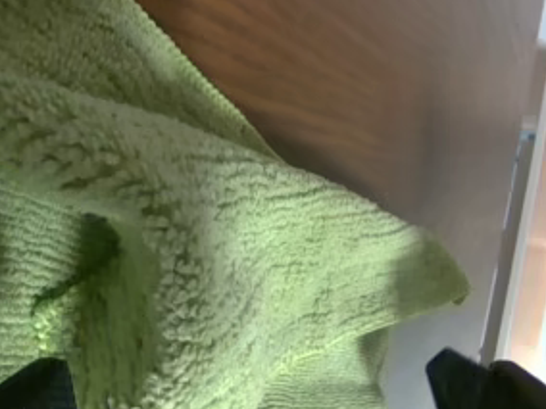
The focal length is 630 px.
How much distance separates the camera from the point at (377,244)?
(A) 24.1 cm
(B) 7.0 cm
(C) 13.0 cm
A

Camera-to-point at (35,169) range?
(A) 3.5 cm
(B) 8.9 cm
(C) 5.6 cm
B

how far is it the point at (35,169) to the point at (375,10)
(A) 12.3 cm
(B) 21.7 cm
B

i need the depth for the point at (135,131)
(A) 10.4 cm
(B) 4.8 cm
A

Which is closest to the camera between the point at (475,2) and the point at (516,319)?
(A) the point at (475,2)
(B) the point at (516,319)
A

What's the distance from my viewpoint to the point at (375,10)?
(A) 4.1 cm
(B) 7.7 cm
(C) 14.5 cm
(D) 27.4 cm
D

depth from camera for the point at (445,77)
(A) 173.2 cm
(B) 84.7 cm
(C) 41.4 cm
C

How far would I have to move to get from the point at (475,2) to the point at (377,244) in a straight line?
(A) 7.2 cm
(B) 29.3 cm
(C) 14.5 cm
B

